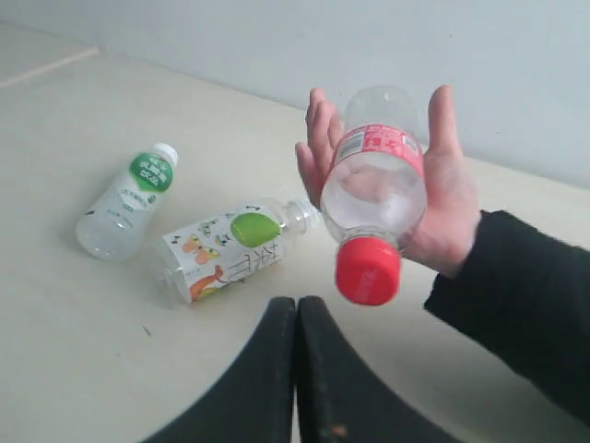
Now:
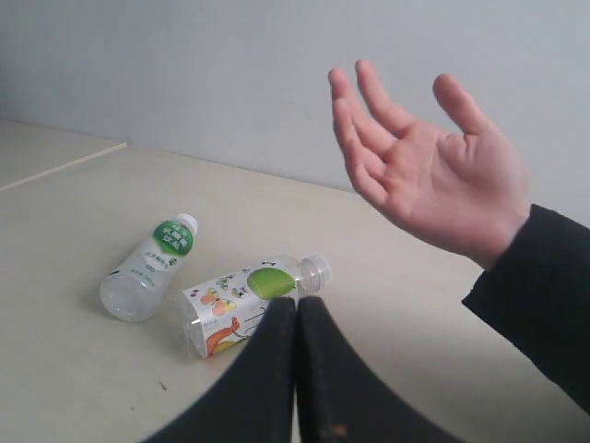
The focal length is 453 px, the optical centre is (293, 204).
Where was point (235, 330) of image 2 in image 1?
[219, 277]
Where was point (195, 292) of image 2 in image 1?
[177, 238]
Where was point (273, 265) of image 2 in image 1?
[257, 210]
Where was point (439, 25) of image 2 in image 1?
out of view
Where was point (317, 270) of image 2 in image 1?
[303, 214]
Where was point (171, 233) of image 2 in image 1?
[149, 168]
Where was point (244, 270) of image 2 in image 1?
[227, 215]
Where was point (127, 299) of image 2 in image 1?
[105, 240]
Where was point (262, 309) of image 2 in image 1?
[246, 258]
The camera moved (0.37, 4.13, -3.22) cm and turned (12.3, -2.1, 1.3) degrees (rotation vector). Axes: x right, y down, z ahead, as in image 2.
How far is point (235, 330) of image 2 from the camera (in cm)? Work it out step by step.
In image 1: (219, 277)
Lens distortion: small
With the camera's turn undone = (219, 277) rotated by (-12.3, 2.1, -1.3) degrees = (235, 383)
Parallax in y = 383 − 330 = 53 px
Pixels from centre = 383 − 204 = 179 px
Depth = (focal length × move down − pixels from centre × move ahead) ÷ parallax = (453 × 4.13 − 179 × (-3.22)) ÷ 53 = (1870.89 − (-576.38)) ÷ 53 = 2447.27 ÷ 53 = 46.2 cm
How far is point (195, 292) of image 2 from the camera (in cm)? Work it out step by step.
In image 1: (177, 238)
Lens distortion: small
With the camera's turn undone = (177, 238) rotated by (-12.3, 2.1, -1.3) degrees = (192, 341)
Parallax in y = 341 − 292 = 49 px
Pixels from centre = 341 − 204 = 137 px
Depth = (focal length × move down − pixels from centre × move ahead) ÷ parallax = (453 × 4.13 − 137 × (-3.22)) ÷ 49 = (1870.89 − (-441.14)) ÷ 49 = 2312.03 ÷ 49 = 47.2 cm
